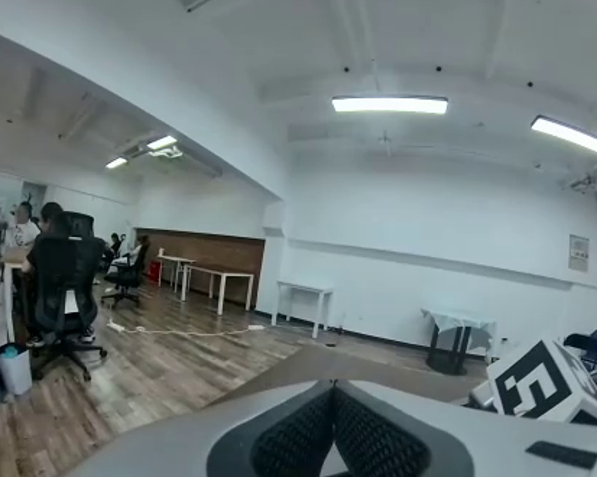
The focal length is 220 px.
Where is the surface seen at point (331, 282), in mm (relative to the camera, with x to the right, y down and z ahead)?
(592, 792, 3832)

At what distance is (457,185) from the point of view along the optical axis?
3.07m

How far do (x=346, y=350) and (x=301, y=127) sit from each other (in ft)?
12.71

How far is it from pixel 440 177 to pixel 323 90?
7.569 ft

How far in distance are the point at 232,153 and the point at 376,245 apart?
260.8 cm

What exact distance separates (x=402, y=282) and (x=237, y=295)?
3397 millimetres

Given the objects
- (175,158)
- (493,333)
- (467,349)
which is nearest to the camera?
(493,333)

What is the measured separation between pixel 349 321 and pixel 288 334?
3.697ft

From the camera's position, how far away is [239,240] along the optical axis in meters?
4.85

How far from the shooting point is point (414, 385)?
0.58 metres

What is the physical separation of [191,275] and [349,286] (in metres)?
3.98

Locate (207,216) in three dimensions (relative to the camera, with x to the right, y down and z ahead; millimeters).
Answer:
(-2234, -577, 5316)

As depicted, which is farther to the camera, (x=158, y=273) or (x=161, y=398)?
(x=158, y=273)

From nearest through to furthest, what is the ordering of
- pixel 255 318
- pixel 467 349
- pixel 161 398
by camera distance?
1. pixel 161 398
2. pixel 467 349
3. pixel 255 318

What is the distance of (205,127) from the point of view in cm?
247.7

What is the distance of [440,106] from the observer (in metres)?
1.92

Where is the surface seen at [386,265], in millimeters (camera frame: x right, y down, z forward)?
(1482, 433, 3463)

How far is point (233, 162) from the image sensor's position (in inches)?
115.62

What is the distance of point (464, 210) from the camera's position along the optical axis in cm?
298.0

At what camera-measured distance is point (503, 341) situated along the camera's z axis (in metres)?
2.41

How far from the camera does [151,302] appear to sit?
366.5 centimetres

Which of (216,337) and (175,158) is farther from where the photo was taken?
(175,158)

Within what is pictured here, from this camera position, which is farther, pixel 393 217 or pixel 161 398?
pixel 393 217
